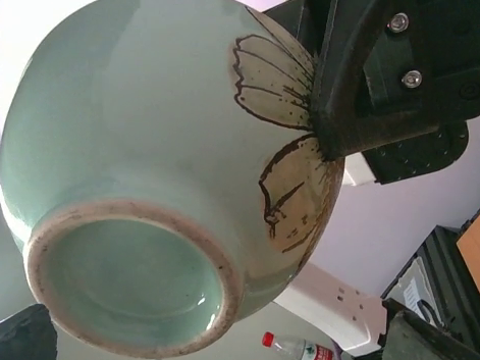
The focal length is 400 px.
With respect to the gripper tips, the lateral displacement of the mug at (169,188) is 0.011 m left.
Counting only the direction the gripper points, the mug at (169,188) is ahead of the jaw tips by 0.006 m.
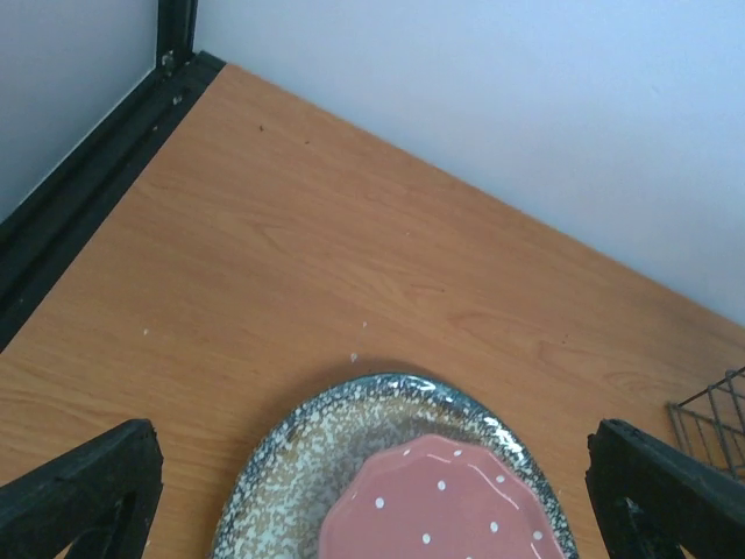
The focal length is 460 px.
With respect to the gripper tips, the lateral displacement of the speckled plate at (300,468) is 0.049 m left.
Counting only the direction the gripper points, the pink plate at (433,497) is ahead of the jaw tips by 0.160 m.
